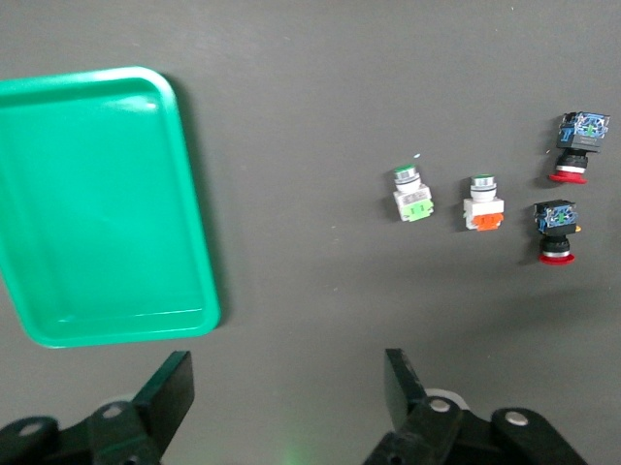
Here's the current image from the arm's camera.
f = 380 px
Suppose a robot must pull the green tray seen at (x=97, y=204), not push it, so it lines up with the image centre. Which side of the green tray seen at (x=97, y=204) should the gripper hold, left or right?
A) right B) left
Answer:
A
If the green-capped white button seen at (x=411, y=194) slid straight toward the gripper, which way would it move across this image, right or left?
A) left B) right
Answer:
A
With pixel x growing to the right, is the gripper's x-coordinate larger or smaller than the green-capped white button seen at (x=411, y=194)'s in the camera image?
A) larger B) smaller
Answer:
B
